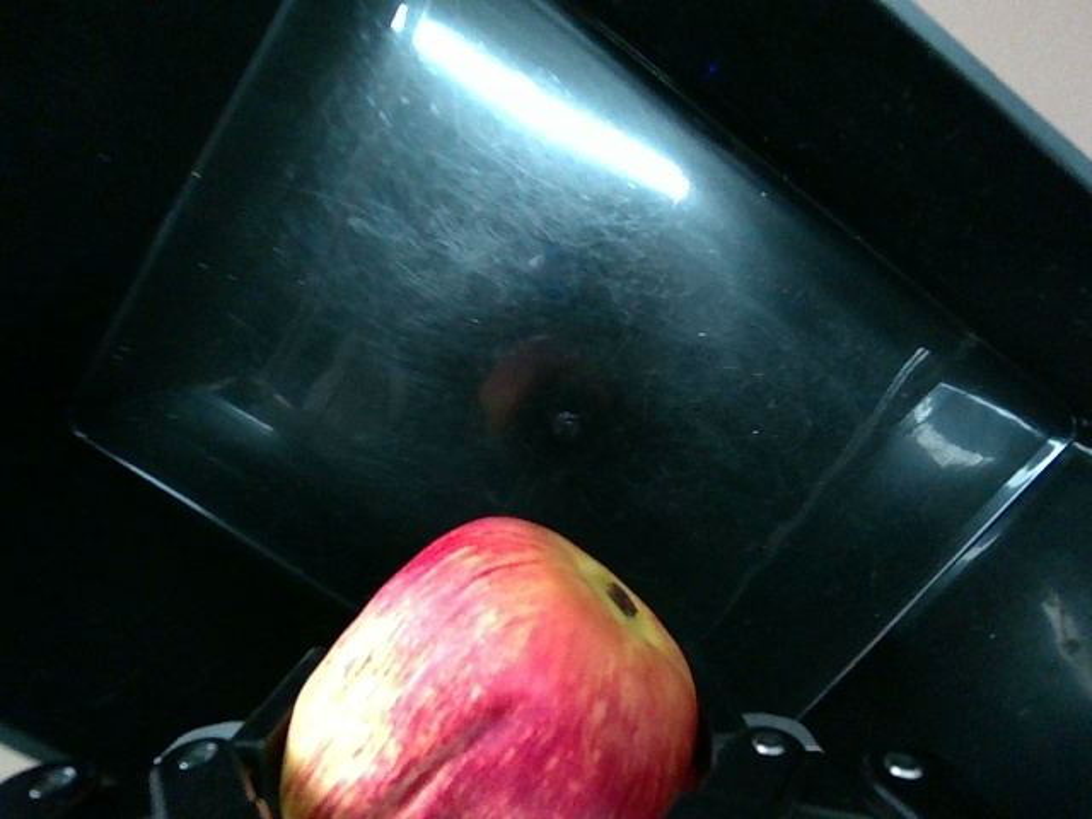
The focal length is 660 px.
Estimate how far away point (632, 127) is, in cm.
20.7
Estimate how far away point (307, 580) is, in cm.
25.6
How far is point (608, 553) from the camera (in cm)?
24.7
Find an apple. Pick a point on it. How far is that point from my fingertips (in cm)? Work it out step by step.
Where the fingertips would meet: pixel (509, 666), depth ≈ 16.4 cm
Apple: pixel (502, 683), depth ≈ 10.5 cm
Forward = object depth − fingertip depth = 10.5 − 16.4 = -5.9 cm
Right of the fingertips ≈ 0.3 cm
Down from the fingertips ≈ -2.0 cm
Total distance = √(forward² + right² + down²) = √((-5.9)² + 0.3² + (-2.0)²) = 6.2 cm
